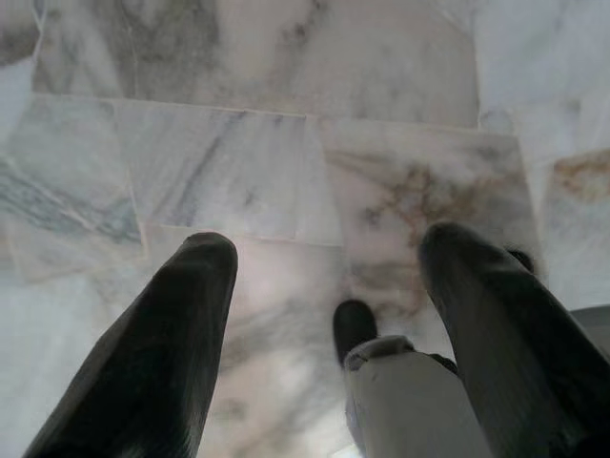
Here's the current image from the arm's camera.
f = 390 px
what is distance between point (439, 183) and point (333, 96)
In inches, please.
Somewhere around 8.9 in.
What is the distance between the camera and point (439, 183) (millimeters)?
It's about 633 mm away.
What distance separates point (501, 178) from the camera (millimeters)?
It's roughly 635 mm from the lens.
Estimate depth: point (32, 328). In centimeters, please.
62.6 cm, roughly.
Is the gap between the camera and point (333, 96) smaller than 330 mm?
no
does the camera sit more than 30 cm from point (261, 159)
yes
